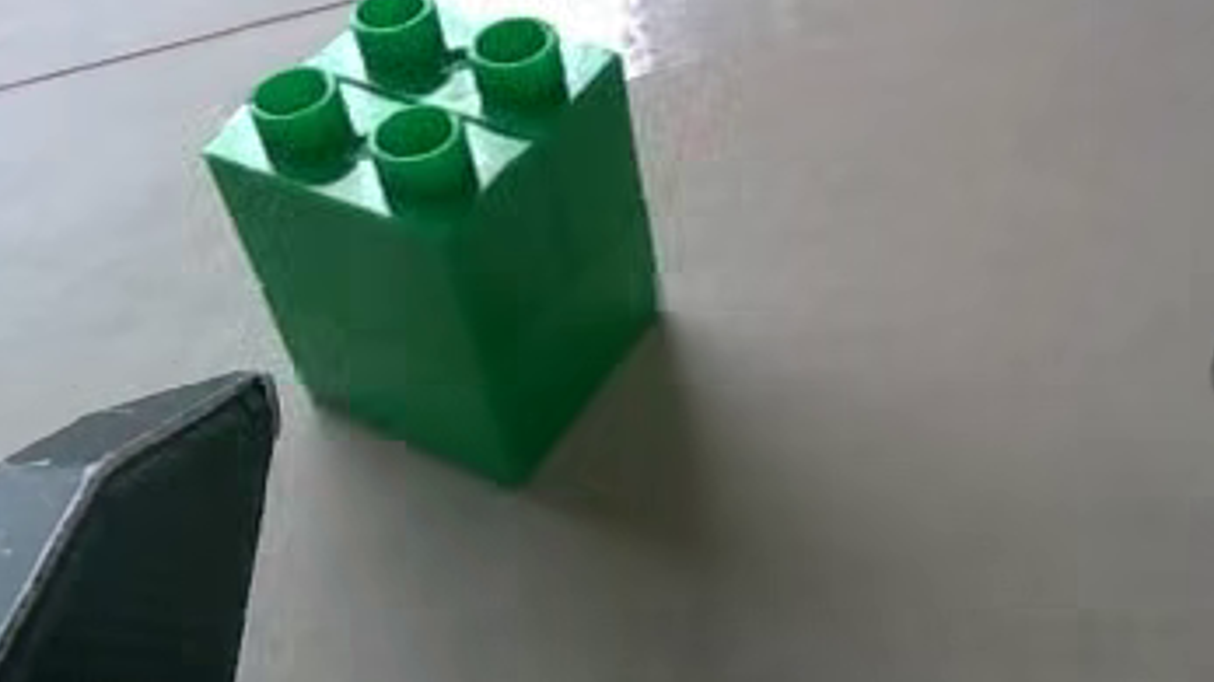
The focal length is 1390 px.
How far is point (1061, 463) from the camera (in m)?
0.154
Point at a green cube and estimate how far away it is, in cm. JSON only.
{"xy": [439, 225], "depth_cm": 14.1}
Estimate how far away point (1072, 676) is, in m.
0.134
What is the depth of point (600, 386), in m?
0.175
